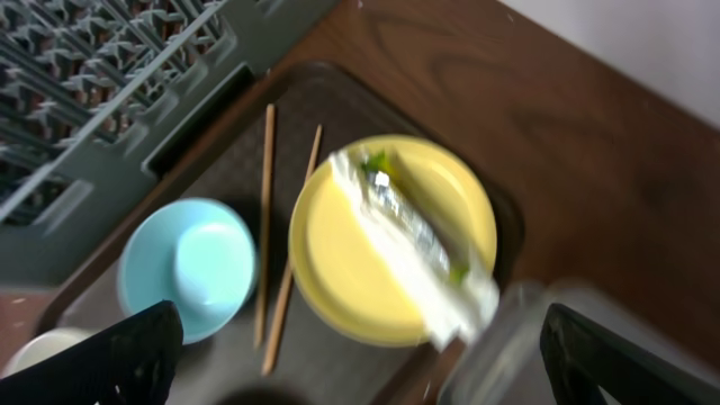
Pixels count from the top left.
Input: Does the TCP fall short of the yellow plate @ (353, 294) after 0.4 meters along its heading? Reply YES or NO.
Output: NO
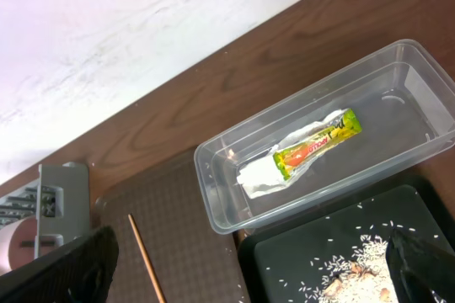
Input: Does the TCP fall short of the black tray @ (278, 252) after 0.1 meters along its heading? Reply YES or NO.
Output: YES
